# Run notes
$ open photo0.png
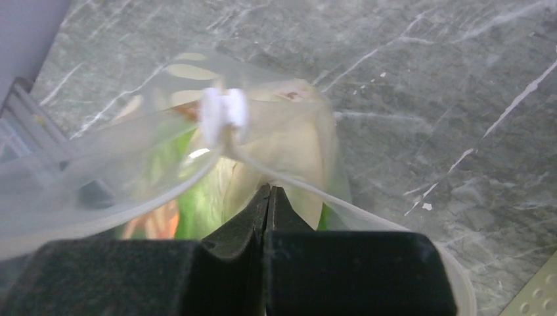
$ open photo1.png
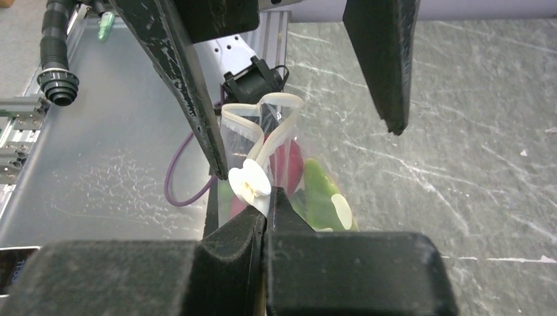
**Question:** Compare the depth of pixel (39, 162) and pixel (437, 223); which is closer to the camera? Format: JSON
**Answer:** {"result": "pixel (437, 223)"}

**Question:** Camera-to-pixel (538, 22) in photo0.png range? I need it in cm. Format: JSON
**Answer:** {"result_cm": 22.6}

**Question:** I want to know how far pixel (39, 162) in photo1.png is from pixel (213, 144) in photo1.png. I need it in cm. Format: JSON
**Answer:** {"result_cm": 63.8}

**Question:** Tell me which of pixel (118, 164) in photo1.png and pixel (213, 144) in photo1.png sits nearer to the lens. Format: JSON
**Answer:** {"result": "pixel (213, 144) in photo1.png"}

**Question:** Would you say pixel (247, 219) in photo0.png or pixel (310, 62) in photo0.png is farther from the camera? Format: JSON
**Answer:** {"result": "pixel (310, 62) in photo0.png"}

